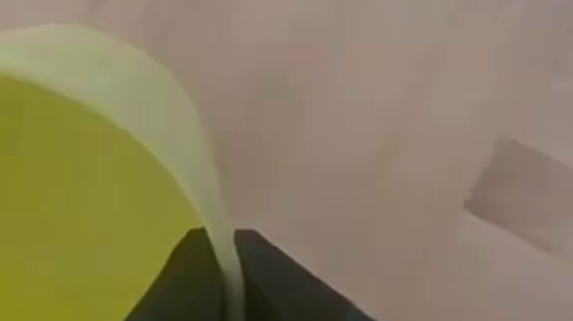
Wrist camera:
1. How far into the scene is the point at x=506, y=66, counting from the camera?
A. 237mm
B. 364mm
B
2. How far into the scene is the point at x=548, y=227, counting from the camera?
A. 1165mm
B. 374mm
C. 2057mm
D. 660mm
B
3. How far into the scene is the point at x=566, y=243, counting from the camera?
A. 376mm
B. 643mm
A
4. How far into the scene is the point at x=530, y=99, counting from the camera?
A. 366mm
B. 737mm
A
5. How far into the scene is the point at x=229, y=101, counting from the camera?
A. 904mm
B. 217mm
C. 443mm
B
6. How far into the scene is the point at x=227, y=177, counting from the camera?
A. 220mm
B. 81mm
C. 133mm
A
